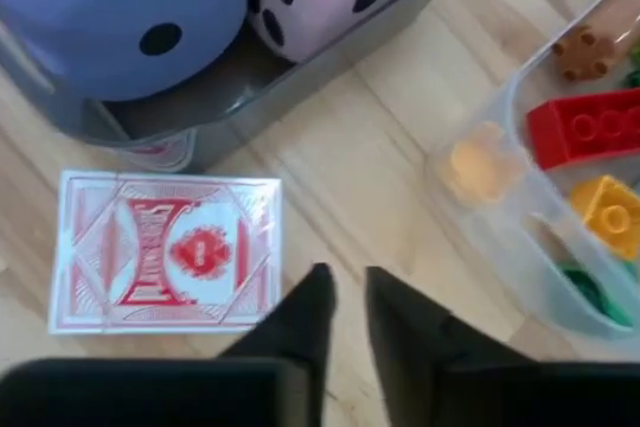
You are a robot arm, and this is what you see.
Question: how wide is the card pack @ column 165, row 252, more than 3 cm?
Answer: Yes

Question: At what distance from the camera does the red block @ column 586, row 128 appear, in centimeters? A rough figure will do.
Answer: Around 19 cm

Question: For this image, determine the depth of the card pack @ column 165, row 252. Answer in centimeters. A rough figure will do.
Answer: Around 16 cm

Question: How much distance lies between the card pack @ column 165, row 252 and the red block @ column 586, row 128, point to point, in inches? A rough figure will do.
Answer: Around 8 in

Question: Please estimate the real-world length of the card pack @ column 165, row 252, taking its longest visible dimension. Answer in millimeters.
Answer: Around 91 mm

